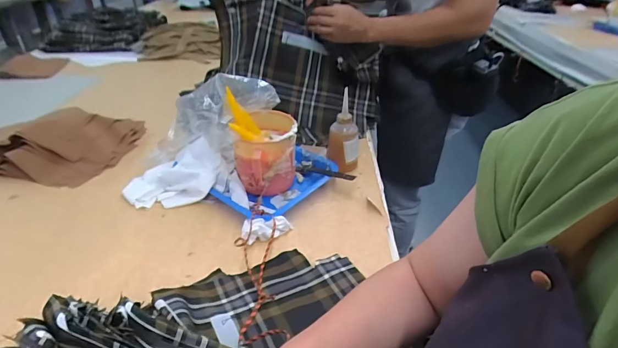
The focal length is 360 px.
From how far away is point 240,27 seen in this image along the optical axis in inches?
33.12

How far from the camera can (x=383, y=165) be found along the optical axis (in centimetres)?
101.5

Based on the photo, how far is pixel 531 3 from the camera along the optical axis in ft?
6.669

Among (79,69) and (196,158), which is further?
(79,69)

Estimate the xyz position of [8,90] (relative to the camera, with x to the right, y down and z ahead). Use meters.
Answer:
(-1.066, -0.296, 1.276)

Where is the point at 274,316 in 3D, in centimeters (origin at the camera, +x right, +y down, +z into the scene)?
(-4.4, 18.0, 45.5)

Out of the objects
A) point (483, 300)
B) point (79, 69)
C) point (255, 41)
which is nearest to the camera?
point (483, 300)

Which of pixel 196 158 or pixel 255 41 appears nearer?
pixel 196 158

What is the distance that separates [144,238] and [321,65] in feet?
1.808

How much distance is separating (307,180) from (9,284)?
1.607 ft

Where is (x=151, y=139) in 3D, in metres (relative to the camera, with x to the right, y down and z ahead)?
(-0.374, -0.083, 0.853)

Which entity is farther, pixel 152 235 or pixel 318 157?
pixel 318 157

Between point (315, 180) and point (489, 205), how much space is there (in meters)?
0.431

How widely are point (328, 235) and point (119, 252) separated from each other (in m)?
0.330

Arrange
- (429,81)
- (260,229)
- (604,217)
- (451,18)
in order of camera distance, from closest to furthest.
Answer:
(604,217)
(260,229)
(451,18)
(429,81)

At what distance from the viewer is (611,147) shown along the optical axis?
0.692ft

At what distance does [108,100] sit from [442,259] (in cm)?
146.7

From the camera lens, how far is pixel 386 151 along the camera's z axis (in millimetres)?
986

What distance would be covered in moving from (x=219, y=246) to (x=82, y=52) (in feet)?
3.792

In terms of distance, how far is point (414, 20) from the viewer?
29.39 inches

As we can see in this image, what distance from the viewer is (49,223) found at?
0.615 metres

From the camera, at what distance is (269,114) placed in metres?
0.681

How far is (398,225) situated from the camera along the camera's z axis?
4.031ft
